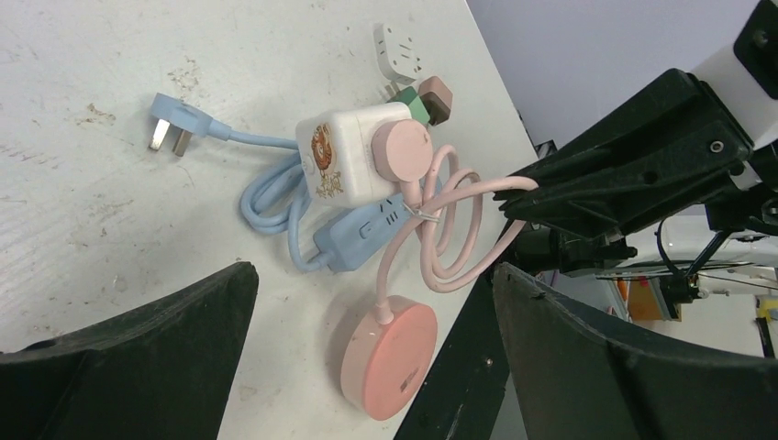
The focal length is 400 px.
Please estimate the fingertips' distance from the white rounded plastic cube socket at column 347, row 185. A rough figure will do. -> 4 inches
